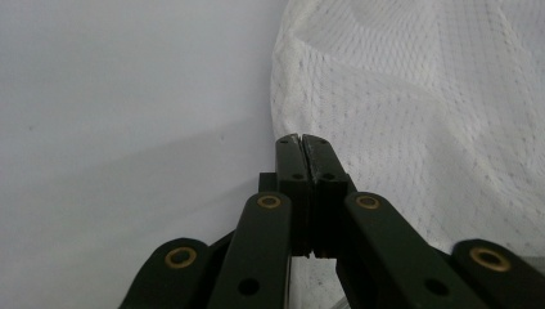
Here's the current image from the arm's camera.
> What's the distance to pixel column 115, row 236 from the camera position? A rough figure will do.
11 cm.
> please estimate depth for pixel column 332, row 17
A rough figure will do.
18 cm.
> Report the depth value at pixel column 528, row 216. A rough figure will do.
18 cm.
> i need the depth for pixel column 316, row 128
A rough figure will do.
15 cm.
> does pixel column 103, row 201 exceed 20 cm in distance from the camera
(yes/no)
No.
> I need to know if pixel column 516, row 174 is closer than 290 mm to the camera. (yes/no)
Yes.
